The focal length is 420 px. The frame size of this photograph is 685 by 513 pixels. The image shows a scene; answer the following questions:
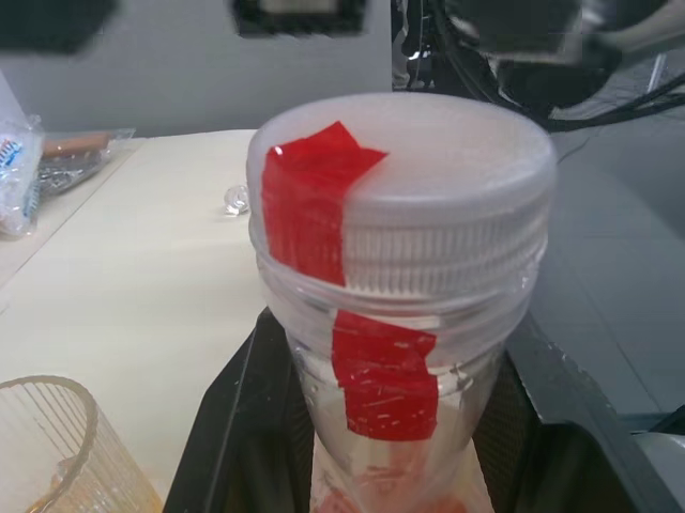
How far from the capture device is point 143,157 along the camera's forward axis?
0.588 meters

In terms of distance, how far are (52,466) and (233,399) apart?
0.153 m

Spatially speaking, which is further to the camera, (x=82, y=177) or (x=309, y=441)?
(x=82, y=177)

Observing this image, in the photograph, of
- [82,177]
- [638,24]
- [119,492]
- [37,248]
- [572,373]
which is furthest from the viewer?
[82,177]

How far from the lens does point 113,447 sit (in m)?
0.149

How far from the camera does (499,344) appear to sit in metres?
0.063

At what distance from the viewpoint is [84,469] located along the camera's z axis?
127mm

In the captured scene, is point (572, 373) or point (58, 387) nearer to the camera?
point (572, 373)

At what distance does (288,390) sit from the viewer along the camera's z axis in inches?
2.43

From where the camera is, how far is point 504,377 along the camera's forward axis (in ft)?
0.210

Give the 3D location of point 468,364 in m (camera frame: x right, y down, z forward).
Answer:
(0.018, 0.016, 0.061)

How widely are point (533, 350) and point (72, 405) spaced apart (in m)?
0.156

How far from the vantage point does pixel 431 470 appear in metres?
0.068

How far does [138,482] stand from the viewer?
168mm

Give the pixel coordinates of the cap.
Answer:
(402, 191)

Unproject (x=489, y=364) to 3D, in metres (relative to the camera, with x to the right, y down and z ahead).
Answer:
(0.022, 0.016, 0.063)

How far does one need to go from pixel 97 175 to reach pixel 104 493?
508 millimetres

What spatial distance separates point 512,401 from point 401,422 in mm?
17
